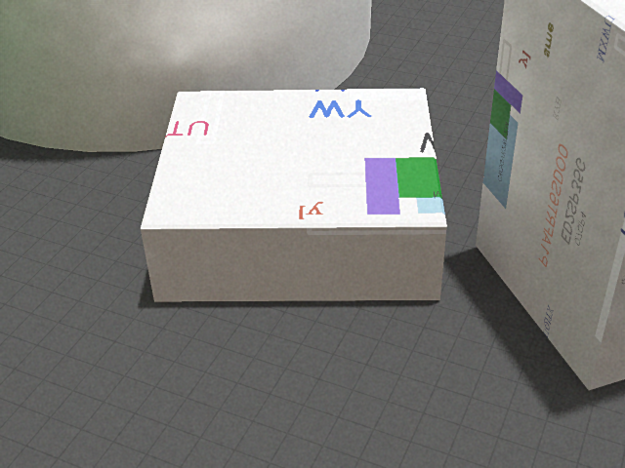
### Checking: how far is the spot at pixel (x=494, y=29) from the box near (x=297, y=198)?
18 cm

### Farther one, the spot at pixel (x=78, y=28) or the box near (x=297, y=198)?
The spot at pixel (x=78, y=28)

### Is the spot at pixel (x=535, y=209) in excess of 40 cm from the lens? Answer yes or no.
No

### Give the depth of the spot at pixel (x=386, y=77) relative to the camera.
36 cm

